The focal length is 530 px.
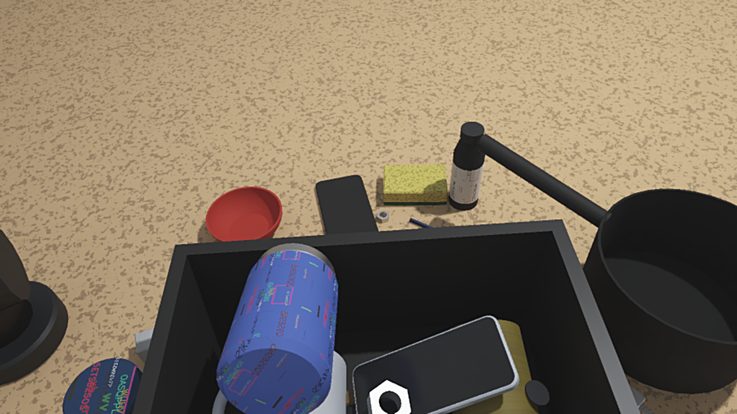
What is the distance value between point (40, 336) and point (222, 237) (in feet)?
0.780

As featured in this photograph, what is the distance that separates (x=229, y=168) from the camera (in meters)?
0.836

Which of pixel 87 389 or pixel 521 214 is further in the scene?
pixel 521 214

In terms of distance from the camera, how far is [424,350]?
0.486 m

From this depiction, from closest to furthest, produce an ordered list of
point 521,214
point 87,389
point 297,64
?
1. point 87,389
2. point 521,214
3. point 297,64

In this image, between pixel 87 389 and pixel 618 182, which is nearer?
pixel 87 389

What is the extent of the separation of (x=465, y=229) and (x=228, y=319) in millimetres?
286

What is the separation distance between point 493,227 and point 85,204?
0.620 metres

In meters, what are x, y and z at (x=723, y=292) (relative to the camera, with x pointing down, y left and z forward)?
(0.104, -0.434, 0.642)

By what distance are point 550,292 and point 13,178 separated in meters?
0.825

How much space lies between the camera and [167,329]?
450 mm

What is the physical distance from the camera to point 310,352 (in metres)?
0.372

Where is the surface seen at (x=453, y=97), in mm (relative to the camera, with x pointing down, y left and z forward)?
(-196, -152, 939)

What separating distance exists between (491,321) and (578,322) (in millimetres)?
74

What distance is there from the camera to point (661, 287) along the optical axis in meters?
0.649

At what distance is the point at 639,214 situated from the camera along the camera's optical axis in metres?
0.638

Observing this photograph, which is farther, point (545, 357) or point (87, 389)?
point (545, 357)

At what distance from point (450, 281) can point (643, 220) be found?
27.3cm

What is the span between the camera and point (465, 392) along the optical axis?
0.442 meters

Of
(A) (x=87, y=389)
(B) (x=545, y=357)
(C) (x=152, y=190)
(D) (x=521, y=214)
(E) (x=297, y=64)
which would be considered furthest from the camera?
(E) (x=297, y=64)

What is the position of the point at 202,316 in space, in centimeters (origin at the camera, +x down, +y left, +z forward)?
(11.3, 17.0, 53.9)

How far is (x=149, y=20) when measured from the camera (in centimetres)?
118.2

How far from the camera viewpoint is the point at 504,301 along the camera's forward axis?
1.950ft
